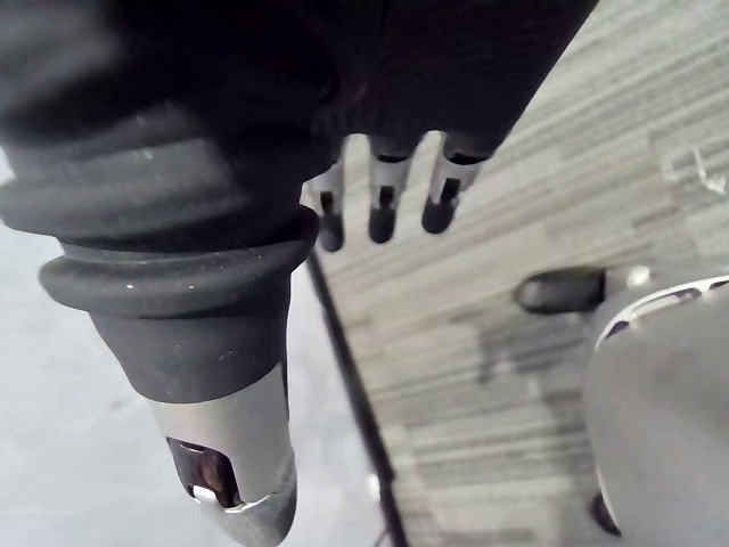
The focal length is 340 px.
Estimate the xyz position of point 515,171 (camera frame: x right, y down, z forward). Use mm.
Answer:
(249, -177, 534)

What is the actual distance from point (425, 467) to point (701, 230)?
0.553m

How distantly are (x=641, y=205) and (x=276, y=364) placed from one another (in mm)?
588

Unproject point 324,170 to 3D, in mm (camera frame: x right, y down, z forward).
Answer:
(-6, -20, 61)

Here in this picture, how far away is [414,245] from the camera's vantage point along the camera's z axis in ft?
2.060

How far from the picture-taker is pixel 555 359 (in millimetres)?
525

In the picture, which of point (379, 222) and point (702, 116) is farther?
point (702, 116)

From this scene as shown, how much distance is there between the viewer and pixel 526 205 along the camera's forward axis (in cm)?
52.6

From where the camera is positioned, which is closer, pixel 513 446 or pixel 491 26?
pixel 491 26

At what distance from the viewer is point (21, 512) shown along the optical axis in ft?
0.735

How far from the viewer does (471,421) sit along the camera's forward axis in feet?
1.918

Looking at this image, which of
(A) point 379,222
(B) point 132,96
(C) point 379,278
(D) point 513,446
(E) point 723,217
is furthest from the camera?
(C) point 379,278

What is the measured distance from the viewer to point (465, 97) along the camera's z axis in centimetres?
7.0

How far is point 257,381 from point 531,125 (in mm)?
606

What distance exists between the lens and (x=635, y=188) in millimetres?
472

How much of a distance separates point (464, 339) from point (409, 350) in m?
0.103

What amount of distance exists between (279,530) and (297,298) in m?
0.489

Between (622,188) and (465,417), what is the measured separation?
1.397 ft

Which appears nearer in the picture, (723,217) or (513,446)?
(723,217)

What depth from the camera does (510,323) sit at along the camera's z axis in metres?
0.553

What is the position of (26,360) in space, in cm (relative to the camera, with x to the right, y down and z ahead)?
(-25.4, 5.9, 25.6)

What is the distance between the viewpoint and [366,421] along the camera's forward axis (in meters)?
0.619

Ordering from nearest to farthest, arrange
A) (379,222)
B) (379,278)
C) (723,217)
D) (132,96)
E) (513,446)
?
1. (132,96)
2. (379,222)
3. (723,217)
4. (513,446)
5. (379,278)
